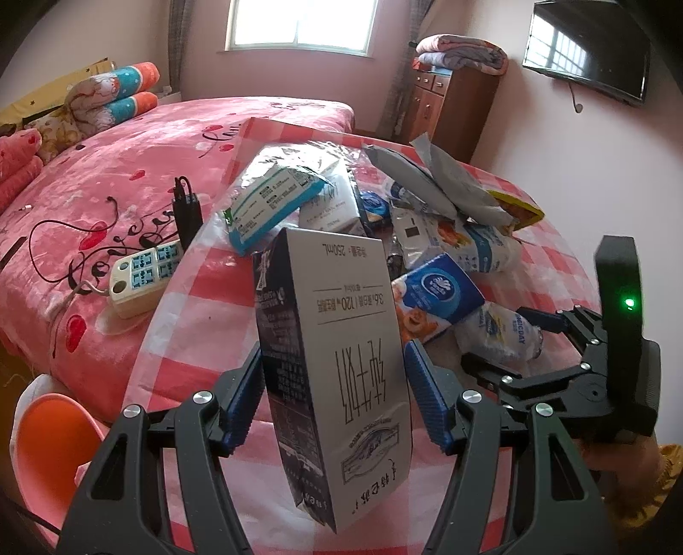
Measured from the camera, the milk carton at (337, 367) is 8.5 cm away.
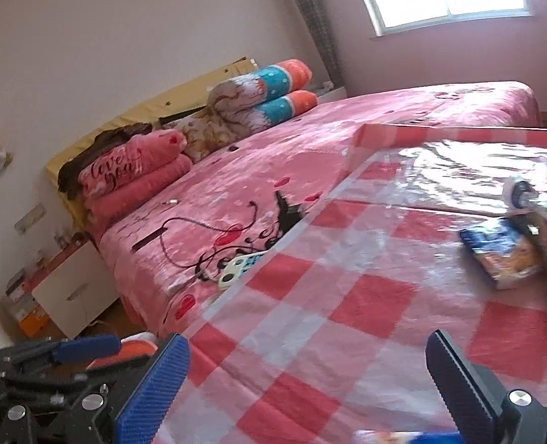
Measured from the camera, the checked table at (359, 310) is 23.2 cm away.
